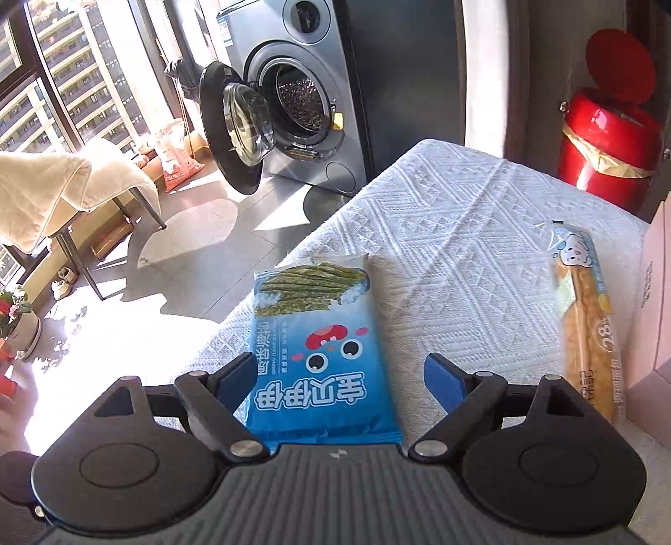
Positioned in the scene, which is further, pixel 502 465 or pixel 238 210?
pixel 238 210

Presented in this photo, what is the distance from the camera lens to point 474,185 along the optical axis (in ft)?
0.952

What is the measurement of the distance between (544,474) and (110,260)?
175.6 cm

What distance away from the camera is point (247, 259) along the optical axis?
109.3 cm

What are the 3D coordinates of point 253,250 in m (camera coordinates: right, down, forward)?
(-0.310, -0.117, 1.113)

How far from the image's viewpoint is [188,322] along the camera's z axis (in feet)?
3.132

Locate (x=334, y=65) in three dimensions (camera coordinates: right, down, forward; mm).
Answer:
(-10, -635, 755)

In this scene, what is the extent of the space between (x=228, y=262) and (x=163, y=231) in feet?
1.782

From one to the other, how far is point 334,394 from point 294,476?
0.128 metres

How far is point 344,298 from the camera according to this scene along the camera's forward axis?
213 millimetres

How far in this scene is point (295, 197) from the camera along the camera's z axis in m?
1.274

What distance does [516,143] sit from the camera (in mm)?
629

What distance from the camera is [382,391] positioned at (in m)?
0.170

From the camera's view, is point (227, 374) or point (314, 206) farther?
point (314, 206)

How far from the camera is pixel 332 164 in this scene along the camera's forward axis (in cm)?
110.1

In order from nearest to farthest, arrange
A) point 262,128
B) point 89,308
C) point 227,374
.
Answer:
point 227,374, point 262,128, point 89,308

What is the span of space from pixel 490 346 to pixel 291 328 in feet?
0.438
